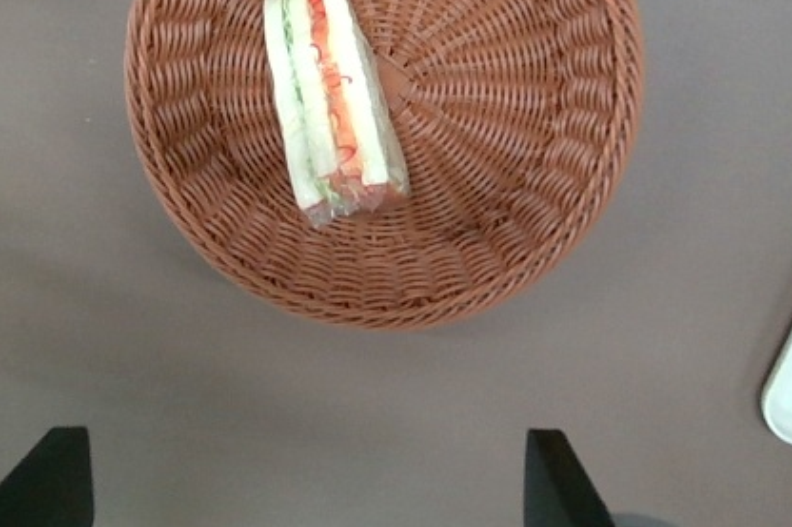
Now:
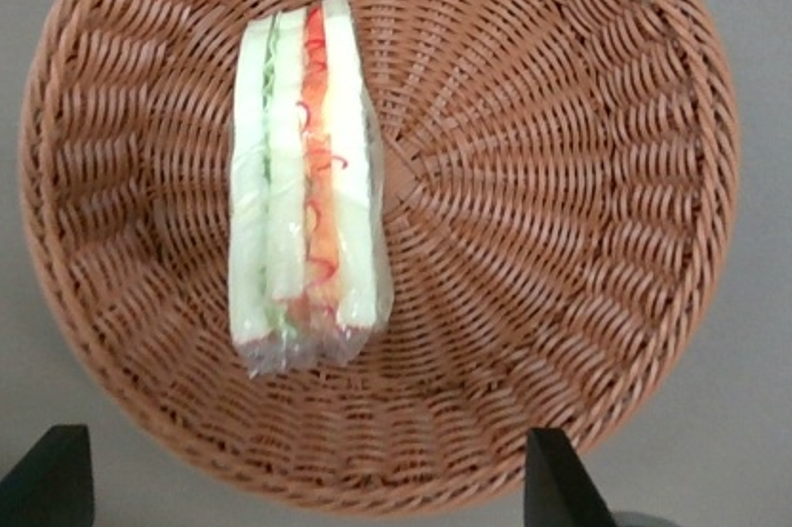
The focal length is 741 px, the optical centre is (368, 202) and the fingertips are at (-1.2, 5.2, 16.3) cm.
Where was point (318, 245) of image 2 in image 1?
[342, 137]
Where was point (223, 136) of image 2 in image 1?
[265, 79]
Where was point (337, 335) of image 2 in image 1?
[365, 192]
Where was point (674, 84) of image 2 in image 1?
out of view
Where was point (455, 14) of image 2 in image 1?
out of view
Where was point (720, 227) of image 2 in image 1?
[635, 70]
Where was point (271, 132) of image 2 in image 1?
[296, 68]
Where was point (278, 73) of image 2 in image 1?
[294, 26]
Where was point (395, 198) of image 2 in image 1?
[398, 98]
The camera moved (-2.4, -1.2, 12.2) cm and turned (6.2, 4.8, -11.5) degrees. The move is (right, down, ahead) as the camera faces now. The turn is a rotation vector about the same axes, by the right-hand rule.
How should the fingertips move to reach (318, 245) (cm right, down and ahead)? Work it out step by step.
Match in image 1: (342, 137)
Lens distortion: small
Without the rotation = (342, 137) rotated by (-6.2, -4.8, 11.5) degrees = (286, 207)
Disparity in y = 207 - 245 = -38 px
Pixels from centre = 207 - 202 = 5 px
Depth = (focal length · move down - pixels from centre · move ahead) / disparity = (741 · (-1.2) - 5 · 12.2) / (-38) = (-889.2 - 61) / (-38) = -950.2 / (-38) = 25.0 cm
Right of the camera = (x - centre x) · depth / focal length = (318 - 368) · 25.0 / 741 = -1.7 cm
Down from the camera = (y - centre y) · depth / focal length = (245 - 202) · 25.0 / 741 = 1.5 cm
Offset = (right, down, depth) - fingertips = (-1.7, 1.5, 25.0) - (-1.2, 5.2, 16.3) = (-0.5, -3.7, 8.7) cm
Is that point where the fingertips would close? no
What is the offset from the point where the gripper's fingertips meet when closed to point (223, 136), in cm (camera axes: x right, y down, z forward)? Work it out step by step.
Match in image 1: (265, 79)
Lens distortion: small
Without the rotation = (265, 79) rotated by (-6.2, -4.8, 11.5) degrees = (222, 134)
Disparity in y = 134 - 136 = -2 px, too small to triangulate
Depth by eye ≈ 33.9 cm
Right of the camera = (x - centre x) · depth / focal length = (223 - 368) · 33.9 / 741 = -6.6 cm
Down from the camera = (y - centre y) · depth / focal length = (136 - 202) · 33.9 / 741 = -3.0 cm
Offset = (right, down, depth) - fingertips = (-6.6, -3.0, 33.9) - (-1.2, 5.2, 16.3) = (-5.4, -8.2, 17.6) cm
Is that point where the fingertips would close? no
